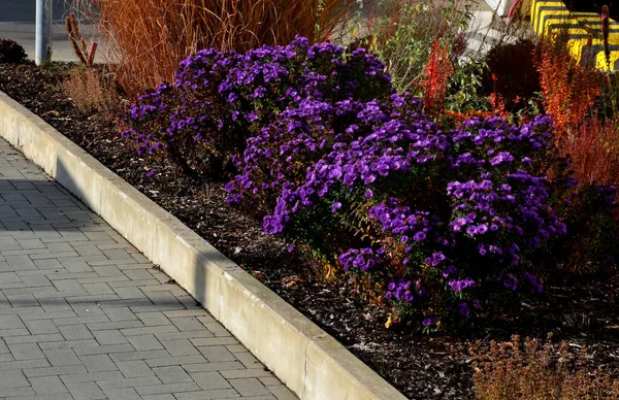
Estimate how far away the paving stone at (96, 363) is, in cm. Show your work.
Endpoints: (80, 357), (118, 369)
Actual span ~ 19.7 cm
Span in pixels = sqrt((118 - 80)**2 + (369 - 357)**2) = 40 px
Focal length ~ 1100 px
Depth = focal length * actual span / span in pixels = 1100 * 19.7 / 40 = 541.8 cm
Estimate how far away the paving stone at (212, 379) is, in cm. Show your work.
Endpoints: (190, 374), (230, 386)
Actual span ~ 20.2 cm
Span in pixels = sqrt((230 - 190)**2 + (386 - 374)**2) = 42 px
Depth = focal length * actual span / span in pixels = 1100 * 20.2 / 42 = 529.0 cm
